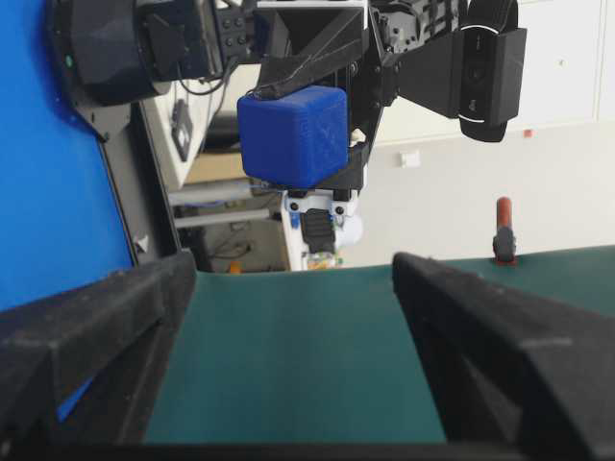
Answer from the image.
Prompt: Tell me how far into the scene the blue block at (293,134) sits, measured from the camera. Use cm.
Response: 28.3 centimeters.

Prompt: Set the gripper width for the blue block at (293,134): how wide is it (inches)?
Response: 2.1 inches.

